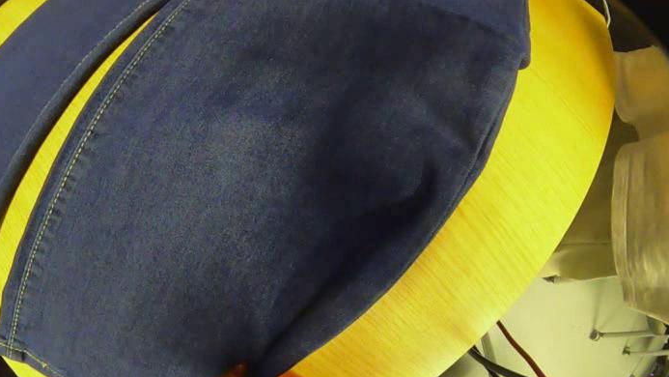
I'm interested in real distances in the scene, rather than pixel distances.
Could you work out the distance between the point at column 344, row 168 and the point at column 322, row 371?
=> about 10.4 cm
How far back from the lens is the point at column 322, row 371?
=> about 11.7 cm
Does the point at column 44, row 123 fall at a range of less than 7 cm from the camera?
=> no
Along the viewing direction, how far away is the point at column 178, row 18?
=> about 13.3 cm
